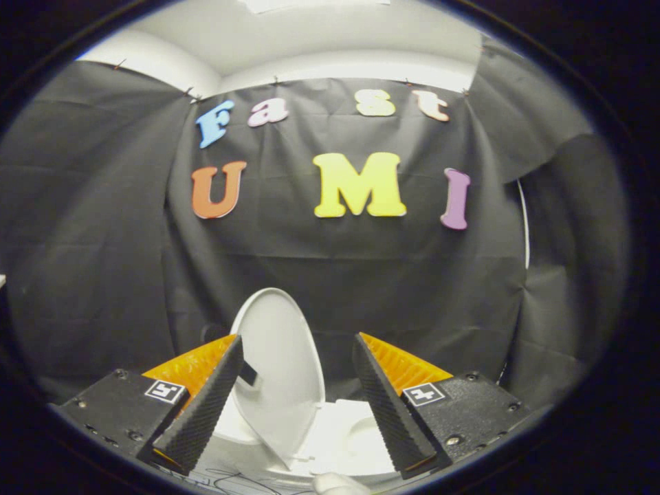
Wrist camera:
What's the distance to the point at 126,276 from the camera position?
738 millimeters
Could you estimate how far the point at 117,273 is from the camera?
685 millimeters
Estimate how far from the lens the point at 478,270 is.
857 millimeters
